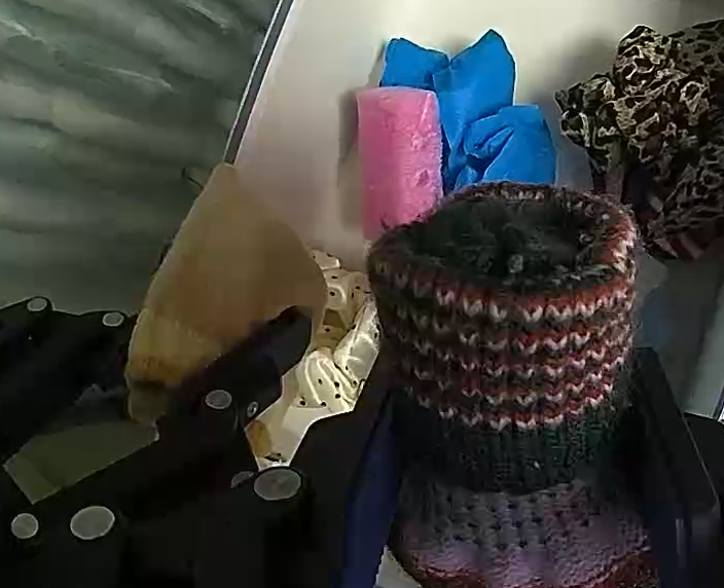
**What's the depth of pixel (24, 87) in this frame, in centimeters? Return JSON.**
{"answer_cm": 66.3}

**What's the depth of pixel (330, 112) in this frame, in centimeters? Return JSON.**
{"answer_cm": 30.2}

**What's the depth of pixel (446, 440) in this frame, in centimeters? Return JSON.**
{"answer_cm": 9.8}

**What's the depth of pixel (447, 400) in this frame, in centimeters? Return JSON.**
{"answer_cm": 9.3}

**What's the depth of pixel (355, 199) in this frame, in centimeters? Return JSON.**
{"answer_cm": 32.7}

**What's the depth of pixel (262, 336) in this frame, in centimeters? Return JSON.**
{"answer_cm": 18.3}

